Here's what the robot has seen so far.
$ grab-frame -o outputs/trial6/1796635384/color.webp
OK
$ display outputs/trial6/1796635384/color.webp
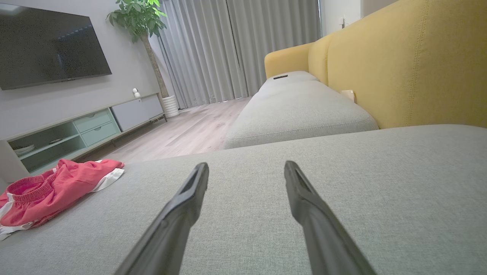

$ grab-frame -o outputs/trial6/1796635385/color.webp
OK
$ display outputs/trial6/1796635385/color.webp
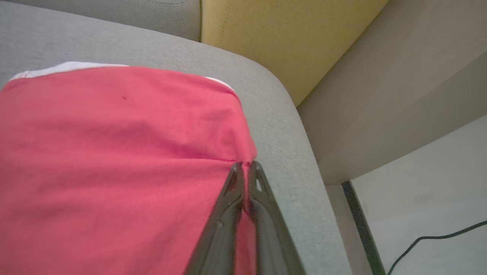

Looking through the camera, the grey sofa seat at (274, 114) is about 0.8 ft away.
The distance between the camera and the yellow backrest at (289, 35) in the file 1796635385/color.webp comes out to 1.1 ft.
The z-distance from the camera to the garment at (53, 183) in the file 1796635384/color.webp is 1.3 ft.
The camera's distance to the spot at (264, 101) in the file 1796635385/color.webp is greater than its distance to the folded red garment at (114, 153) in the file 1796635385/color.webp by 0.4 ft.
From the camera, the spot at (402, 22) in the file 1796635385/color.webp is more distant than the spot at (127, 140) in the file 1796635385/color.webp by 0.6 ft.
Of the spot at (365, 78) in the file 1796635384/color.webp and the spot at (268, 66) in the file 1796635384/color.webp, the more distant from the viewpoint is the spot at (268, 66) in the file 1796635384/color.webp.
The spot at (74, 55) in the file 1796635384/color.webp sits 7.0 ft from the camera.
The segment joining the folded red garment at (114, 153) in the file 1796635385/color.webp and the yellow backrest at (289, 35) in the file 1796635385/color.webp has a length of 1.2 ft.
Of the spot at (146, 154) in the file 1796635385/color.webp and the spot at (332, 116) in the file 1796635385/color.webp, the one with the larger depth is the spot at (332, 116) in the file 1796635385/color.webp.
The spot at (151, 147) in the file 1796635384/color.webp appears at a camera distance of 6.8 ft.
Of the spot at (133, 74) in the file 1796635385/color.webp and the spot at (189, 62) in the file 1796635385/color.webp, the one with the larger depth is the spot at (189, 62) in the file 1796635385/color.webp.
